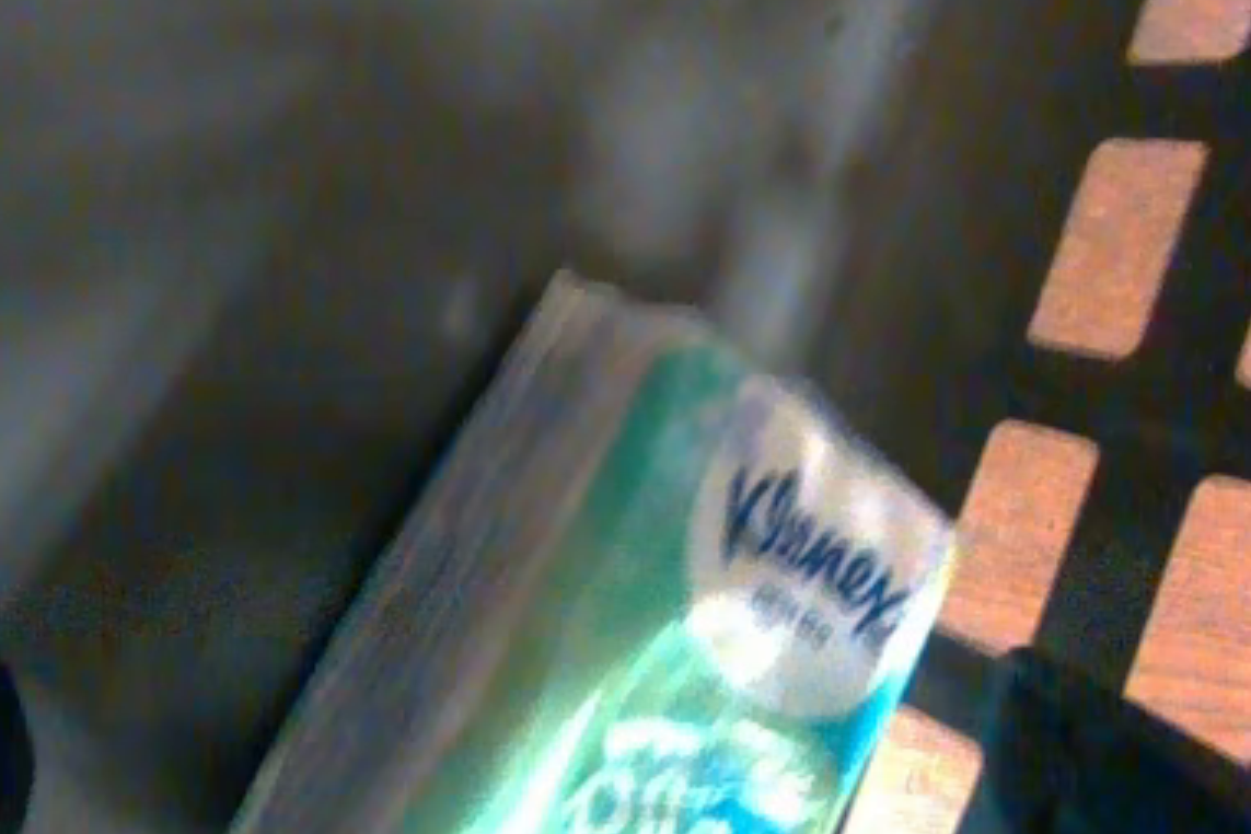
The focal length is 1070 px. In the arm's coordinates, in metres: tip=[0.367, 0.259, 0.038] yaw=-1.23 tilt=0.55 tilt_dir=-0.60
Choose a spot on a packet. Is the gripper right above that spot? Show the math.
Packet: at (569, 750)
Spot straight below the gripper: (499, 714)
Offset right in the image ≈ 0.003 m
Offset up in the image ≈ -0.001 m
Image right, in the arm's axes = (cos(yaw), sin(yaw)) = (cos(-1.23), sin(-1.23)) = (0.334, -0.942)
Image up, in the arm's axes = (-sin(yaw), cos(yaw)) = (0.942, 0.334)
Move = offset right · image right + offset up · image up = 0.003 · (0.334, -0.942) + (-0.001) · (0.942, 0.334) = (0.000, -0.003) m
Target = tip + move = (0.367, 0.259) + (0.000, -0.003) = (0.367, 0.256) m
Length of the move = √(0.000² + (-0.003)²) = 0.003 m
Lined up (within 0.02 m)? 0.003 < 0.02, so yes
